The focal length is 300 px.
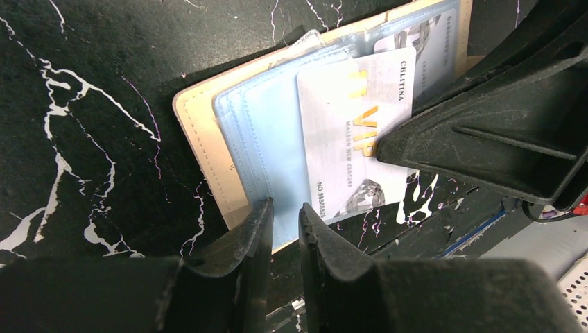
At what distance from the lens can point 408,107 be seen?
0.16 m

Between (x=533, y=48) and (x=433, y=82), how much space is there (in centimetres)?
4.5

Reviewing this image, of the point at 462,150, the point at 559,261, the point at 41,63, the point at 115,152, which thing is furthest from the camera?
the point at 559,261

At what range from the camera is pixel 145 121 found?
0.11 meters

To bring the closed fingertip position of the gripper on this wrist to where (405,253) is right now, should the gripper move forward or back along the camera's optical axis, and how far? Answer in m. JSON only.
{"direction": "forward", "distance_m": 0.109}

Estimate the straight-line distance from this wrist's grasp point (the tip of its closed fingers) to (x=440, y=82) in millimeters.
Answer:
112

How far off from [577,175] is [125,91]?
18.5 centimetres

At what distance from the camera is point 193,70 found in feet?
0.36

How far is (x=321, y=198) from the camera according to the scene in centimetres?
16.4

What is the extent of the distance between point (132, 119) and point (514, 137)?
16.1 centimetres

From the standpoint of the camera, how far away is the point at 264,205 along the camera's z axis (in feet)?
0.44

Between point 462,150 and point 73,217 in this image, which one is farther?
point 462,150

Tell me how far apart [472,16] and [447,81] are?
0.04 metres

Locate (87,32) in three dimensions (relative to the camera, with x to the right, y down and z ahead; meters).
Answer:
(-0.062, -0.042, 0.090)

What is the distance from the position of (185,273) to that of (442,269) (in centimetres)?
3.2

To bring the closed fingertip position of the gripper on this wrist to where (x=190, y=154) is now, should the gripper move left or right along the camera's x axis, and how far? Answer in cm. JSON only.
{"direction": "left", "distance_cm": 3.8}

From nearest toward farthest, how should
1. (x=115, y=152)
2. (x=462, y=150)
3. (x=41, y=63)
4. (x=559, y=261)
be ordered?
(x=41, y=63) < (x=115, y=152) < (x=462, y=150) < (x=559, y=261)

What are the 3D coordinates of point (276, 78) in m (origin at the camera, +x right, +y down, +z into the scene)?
(-0.005, -0.037, 0.121)

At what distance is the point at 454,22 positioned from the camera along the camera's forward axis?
0.504 feet

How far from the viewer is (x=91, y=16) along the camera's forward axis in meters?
0.09

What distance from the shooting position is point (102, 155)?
4.26 inches

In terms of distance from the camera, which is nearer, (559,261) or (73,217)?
(73,217)

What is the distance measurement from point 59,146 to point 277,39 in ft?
0.29

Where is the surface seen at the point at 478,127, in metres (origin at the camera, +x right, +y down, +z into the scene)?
(0.086, -0.019, 0.135)

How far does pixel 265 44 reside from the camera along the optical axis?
0.388 feet

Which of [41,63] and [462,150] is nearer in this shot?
[41,63]

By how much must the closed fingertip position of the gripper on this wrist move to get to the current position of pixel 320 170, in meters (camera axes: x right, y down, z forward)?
(0.018, -0.017, 0.004)
